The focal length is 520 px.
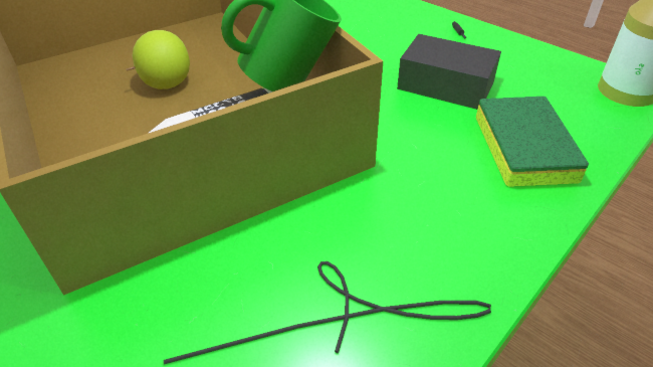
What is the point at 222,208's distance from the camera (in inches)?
17.49

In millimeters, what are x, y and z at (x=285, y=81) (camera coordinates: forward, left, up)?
(466, 37, 92)

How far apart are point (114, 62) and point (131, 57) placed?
0.023m

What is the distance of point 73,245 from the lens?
1.270ft

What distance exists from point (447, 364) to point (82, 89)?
0.511 m

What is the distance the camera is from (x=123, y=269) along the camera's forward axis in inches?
16.87

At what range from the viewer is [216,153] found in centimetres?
40.3

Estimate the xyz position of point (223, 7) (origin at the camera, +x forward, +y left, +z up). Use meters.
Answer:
(0.742, 0.150, 0.255)

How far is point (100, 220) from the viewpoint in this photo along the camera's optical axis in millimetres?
386

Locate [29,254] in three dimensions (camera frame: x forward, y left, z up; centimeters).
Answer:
(44.1, 25.6, -6.2)

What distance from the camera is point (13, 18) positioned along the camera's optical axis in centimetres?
62.0

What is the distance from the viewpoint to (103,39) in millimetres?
693

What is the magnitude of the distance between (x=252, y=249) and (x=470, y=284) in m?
0.181

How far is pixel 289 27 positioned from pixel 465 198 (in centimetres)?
22.2

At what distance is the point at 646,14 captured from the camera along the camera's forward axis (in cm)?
52.9

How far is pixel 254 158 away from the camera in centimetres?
42.7

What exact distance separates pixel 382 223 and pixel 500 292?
112mm
